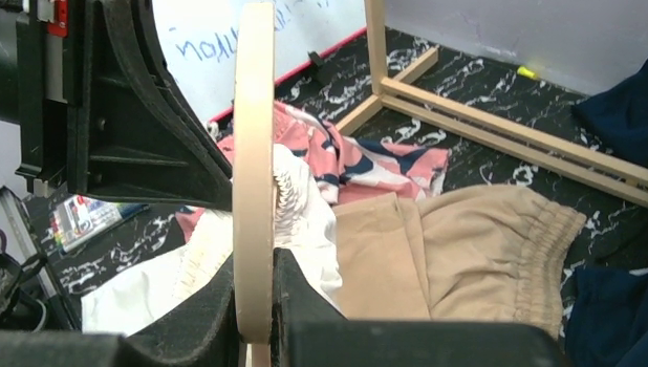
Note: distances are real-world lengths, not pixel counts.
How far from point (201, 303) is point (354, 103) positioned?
67.0cm

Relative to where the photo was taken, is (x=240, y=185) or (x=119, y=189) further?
(x=119, y=189)

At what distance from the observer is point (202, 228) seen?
0.240 m

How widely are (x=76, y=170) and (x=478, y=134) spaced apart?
52.8cm

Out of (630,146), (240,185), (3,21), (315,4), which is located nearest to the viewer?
(240,185)

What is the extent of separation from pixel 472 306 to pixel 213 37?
56.0 centimetres

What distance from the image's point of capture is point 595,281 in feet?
1.516

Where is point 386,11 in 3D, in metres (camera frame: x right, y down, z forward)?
(0.117, -0.327, 0.892)

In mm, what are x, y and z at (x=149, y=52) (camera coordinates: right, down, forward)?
(-85, -64, 217)

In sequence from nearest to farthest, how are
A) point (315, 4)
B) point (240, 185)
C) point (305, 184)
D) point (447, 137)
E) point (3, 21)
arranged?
point (240, 185) < point (3, 21) < point (305, 184) < point (447, 137) < point (315, 4)

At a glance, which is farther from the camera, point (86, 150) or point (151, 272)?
point (151, 272)

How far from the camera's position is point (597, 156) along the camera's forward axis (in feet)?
1.735

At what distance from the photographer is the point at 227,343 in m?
0.069

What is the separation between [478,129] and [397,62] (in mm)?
230

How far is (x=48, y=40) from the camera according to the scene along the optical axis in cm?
17.8

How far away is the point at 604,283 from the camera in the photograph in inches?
18.05

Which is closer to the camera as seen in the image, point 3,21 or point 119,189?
point 3,21

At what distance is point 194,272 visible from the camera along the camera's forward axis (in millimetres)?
227

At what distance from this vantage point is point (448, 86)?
2.385 feet

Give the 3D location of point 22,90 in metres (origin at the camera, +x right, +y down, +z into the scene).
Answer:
(-0.128, -0.040, 0.183)

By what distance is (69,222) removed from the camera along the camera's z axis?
0.649m

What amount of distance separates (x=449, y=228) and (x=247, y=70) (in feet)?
1.417

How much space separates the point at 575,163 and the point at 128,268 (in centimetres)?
57.7
